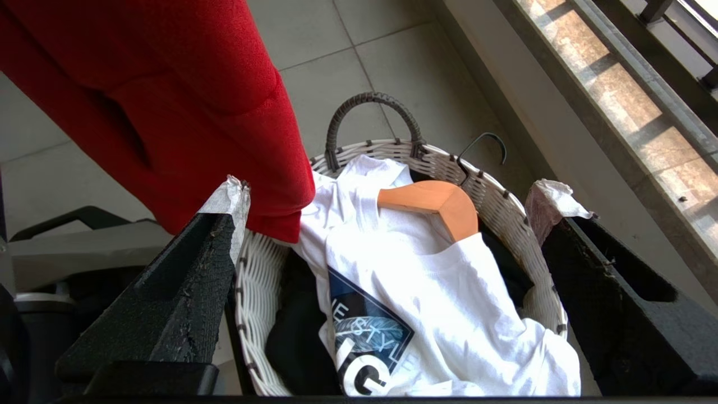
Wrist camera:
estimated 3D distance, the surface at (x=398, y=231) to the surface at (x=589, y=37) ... 468 millimeters
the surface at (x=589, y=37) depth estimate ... 588 millimeters
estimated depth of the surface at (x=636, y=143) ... 506 millimeters
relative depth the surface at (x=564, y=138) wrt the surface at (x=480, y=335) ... 291 millimeters
